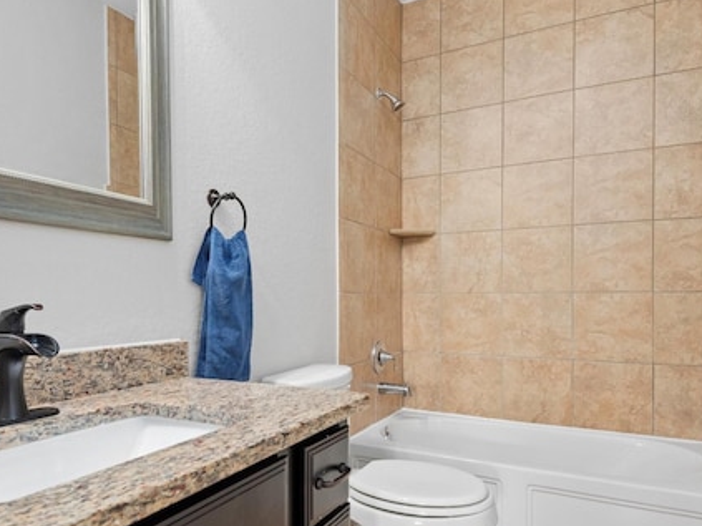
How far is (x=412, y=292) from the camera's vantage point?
282 centimetres

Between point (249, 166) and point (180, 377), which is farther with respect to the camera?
point (249, 166)

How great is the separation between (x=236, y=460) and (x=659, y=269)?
2.30 metres

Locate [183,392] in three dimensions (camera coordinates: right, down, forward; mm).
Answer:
(-361, 281, 1056)

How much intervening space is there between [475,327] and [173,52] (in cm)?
195

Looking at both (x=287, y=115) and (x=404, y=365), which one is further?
(x=404, y=365)

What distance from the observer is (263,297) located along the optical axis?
5.48ft

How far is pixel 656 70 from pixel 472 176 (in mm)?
938

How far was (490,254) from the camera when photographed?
8.66ft

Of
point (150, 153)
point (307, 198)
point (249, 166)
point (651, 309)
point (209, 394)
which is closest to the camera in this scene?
point (209, 394)

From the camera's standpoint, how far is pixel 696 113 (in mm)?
2275

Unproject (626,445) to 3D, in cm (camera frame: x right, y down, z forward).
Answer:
(127, 85, 225)

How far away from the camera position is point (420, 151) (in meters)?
2.86

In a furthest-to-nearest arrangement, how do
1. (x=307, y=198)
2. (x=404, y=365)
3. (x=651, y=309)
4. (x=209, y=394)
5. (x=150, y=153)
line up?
(x=404, y=365), (x=651, y=309), (x=307, y=198), (x=150, y=153), (x=209, y=394)

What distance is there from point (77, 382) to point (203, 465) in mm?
546

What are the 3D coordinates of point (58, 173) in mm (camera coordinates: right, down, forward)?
(-605, -183, 1044)

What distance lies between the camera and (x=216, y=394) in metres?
1.03

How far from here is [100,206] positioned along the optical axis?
1112 millimetres

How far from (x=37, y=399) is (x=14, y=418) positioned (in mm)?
127

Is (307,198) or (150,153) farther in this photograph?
(307,198)

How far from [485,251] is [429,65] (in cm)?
110

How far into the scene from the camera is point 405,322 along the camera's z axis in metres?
2.83

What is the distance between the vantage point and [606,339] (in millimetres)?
2381
